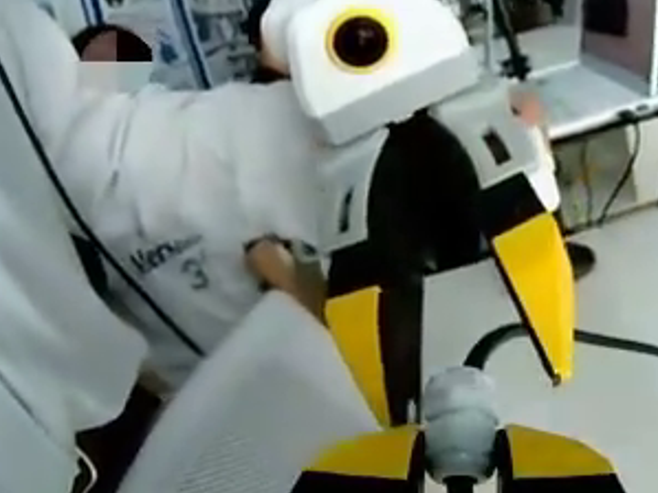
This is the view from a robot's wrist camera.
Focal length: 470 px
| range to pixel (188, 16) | 234 cm |
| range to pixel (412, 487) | 8 cm |
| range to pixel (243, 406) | 30 cm |
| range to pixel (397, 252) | 17 cm |
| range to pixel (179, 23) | 225 cm |
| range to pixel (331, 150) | 22 cm |
